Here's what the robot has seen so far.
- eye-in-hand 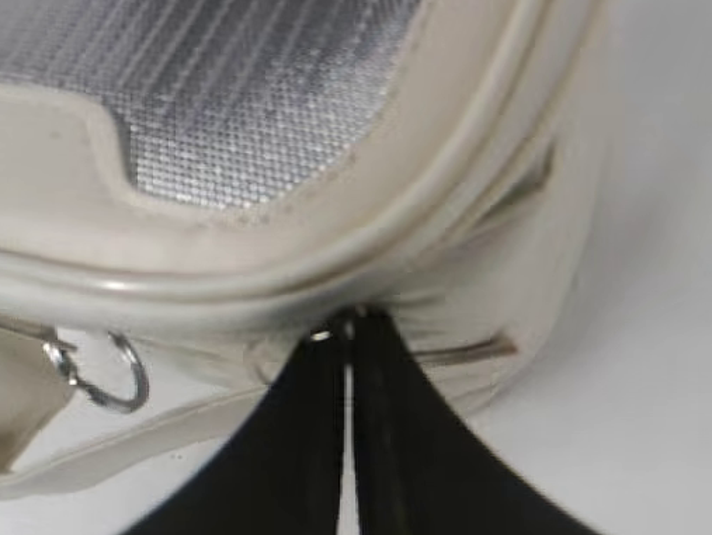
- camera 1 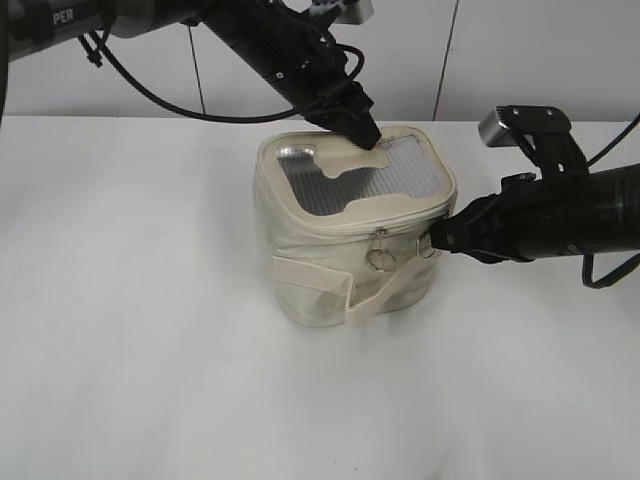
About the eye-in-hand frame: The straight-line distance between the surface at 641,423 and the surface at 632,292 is 3.2 cm.
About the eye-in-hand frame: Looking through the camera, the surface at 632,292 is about 17.9 cm away.
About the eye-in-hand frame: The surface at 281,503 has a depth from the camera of 6.9 cm.
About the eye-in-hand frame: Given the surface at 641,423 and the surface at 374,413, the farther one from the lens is the surface at 641,423.
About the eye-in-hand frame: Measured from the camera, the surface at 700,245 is 17.6 cm away.
